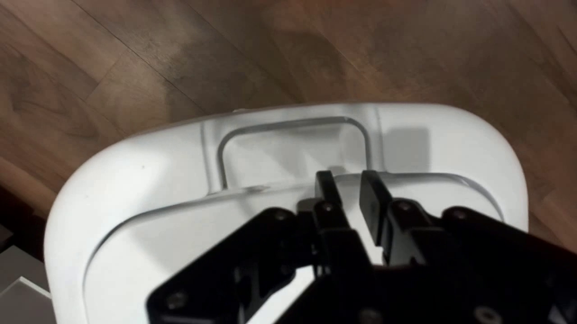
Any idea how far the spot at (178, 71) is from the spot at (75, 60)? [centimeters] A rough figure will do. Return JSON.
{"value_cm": 21}

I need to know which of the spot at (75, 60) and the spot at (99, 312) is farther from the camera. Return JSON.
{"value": "spot at (75, 60)"}

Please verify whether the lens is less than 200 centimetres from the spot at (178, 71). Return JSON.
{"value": true}

